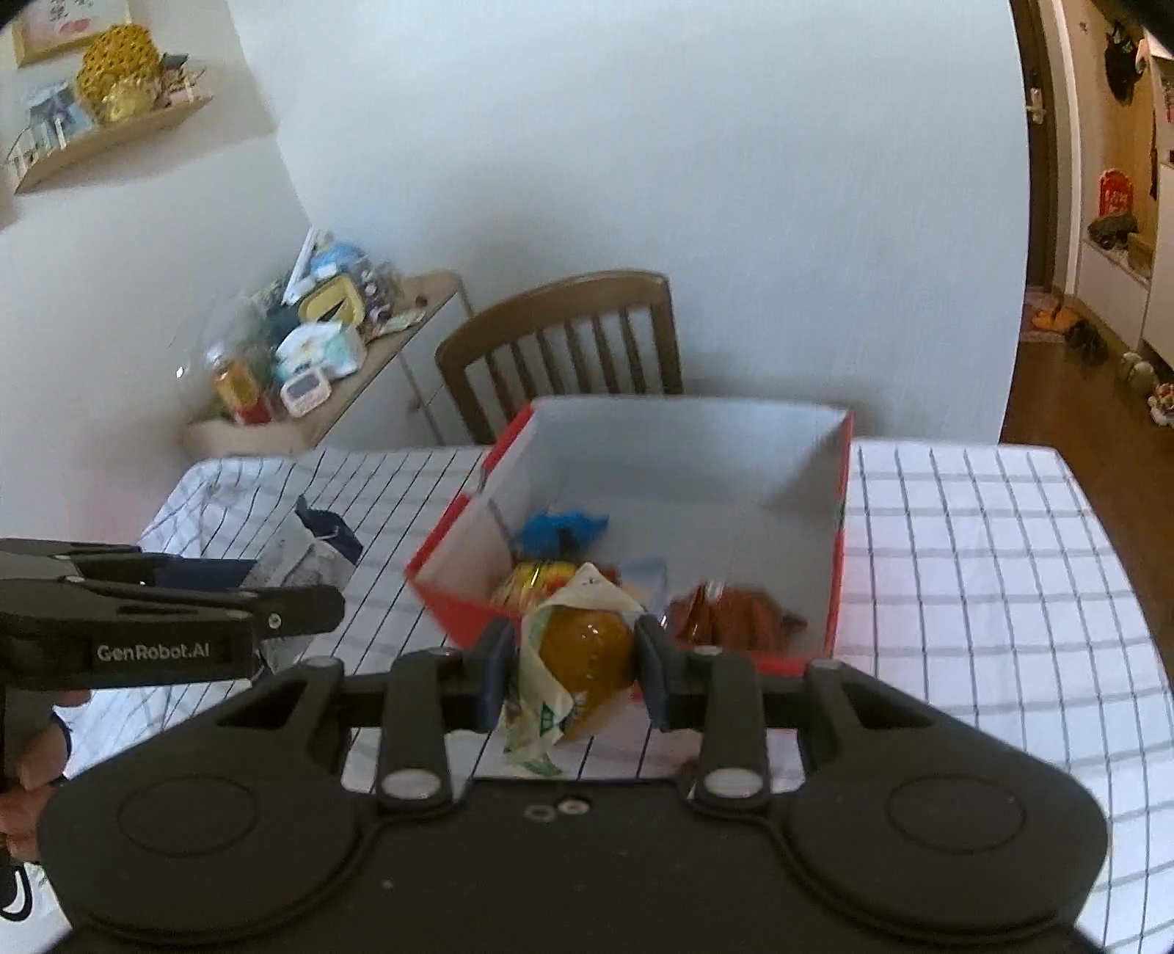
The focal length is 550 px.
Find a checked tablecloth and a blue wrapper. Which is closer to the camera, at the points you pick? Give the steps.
Checked tablecloth: pixel (991, 551), depth ≈ 35.6 cm
Blue wrapper: pixel (566, 527), depth ≈ 43.2 cm
Depths: 35.6 < 43.2
Answer: checked tablecloth
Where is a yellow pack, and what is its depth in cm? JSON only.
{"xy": [533, 580], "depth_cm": 39.3}
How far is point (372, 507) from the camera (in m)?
0.624
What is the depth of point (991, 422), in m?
1.058
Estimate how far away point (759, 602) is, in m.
0.338
